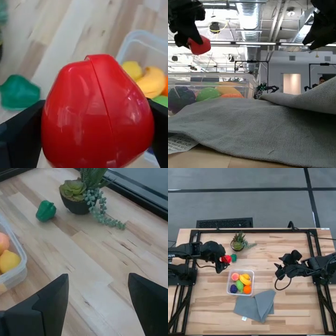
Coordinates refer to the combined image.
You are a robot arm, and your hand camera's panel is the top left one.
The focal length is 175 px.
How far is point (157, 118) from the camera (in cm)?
8.5
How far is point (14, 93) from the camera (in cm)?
23.1
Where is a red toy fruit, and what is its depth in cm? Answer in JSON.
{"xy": [97, 112], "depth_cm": 7.3}
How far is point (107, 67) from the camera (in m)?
0.083
